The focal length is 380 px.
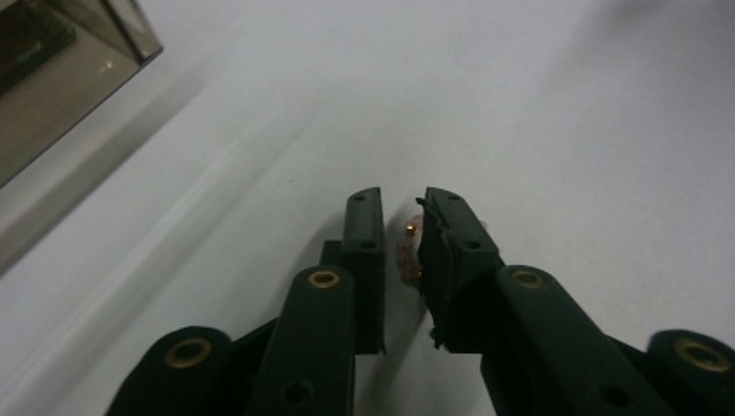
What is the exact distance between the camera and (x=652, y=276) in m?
0.111

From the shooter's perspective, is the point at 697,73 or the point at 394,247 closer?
the point at 394,247

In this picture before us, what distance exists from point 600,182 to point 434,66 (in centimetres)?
7.0

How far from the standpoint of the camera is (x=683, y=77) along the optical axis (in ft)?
0.461

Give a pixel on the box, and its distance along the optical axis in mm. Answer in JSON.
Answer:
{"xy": [59, 85], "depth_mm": 131}

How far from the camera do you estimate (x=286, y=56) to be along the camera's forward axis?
0.139 meters

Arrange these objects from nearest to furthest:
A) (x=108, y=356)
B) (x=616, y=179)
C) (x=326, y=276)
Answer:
(x=326, y=276) < (x=108, y=356) < (x=616, y=179)

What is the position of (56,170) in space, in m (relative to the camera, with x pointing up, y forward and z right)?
(0.012, 0.118, -0.099)

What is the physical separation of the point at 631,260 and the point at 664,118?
0.058m

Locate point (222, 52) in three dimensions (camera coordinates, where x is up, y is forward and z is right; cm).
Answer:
(5.8, 13.9, -5.4)

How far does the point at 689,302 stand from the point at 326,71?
0.136m

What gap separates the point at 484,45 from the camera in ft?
0.471

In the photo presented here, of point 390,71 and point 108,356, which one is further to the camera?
point 390,71

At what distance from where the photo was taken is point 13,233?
4.34 inches

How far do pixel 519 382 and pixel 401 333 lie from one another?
44mm

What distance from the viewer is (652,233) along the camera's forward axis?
116 millimetres

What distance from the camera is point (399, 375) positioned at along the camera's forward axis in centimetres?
9.9

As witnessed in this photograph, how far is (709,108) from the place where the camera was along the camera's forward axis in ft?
0.444
